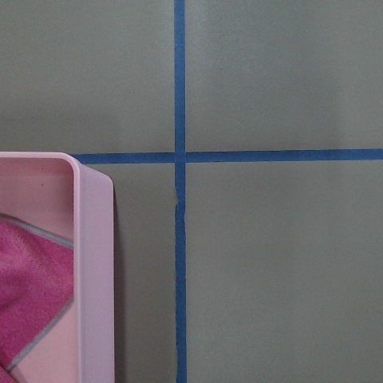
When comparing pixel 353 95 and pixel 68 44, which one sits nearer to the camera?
pixel 353 95

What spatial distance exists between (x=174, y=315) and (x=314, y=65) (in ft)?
0.894

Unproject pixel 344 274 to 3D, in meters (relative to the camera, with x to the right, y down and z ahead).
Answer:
(0.143, 0.078, 0.339)

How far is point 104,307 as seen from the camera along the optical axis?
31.8 centimetres

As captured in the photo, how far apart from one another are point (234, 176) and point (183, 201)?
2.12 inches

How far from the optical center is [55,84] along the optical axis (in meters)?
0.365

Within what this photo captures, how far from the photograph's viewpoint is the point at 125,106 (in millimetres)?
359

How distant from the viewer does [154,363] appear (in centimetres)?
35.5

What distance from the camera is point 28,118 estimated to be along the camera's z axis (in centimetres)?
36.8

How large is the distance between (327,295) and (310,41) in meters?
0.240

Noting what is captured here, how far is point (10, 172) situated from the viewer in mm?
347

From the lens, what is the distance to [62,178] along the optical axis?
1.190ft

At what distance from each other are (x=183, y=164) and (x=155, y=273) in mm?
107

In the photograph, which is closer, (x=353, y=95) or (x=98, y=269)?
(x=98, y=269)

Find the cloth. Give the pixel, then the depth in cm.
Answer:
(3, 279), 34.2 cm

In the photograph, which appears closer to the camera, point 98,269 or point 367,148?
point 98,269

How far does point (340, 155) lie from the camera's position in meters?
0.340

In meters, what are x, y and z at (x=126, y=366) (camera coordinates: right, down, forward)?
(-0.062, 0.168, 0.358)
